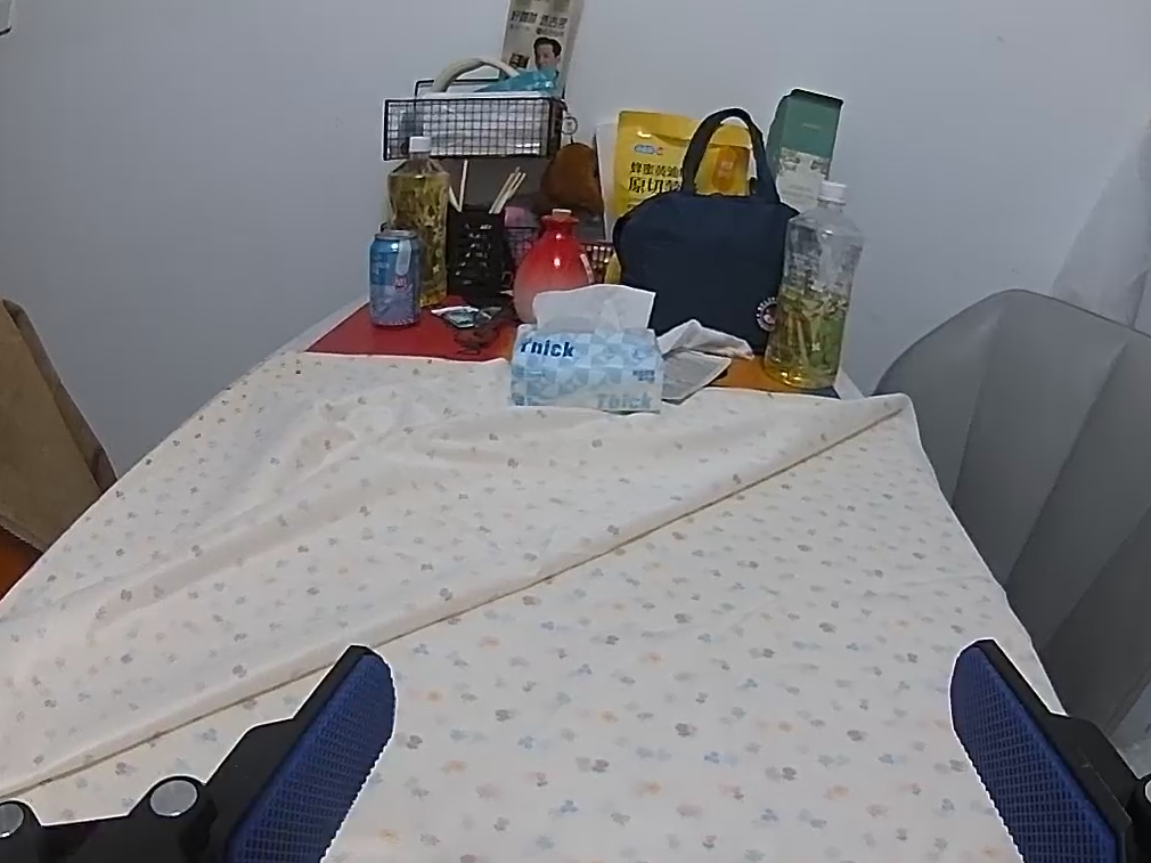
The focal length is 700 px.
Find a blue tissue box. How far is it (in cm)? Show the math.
Position in the image: (557, 369)
Edge pixels: (510, 366), (661, 371)
Size in pixels = sqrt((661 - 510)^2 + (371 - 366)^2) = 151 px
Physical size ≈ 13.3 cm
Distance from the camera = focal length * physical size / size in pixels = 700 * 13.3 / 151 = 61.7 cm
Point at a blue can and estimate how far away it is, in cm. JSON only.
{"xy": [393, 251], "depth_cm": 76.6}
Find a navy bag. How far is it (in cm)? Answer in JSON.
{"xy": [710, 251], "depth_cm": 79.7}
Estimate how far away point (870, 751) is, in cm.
32.3
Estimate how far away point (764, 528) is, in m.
0.506
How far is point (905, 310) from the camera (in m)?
1.193
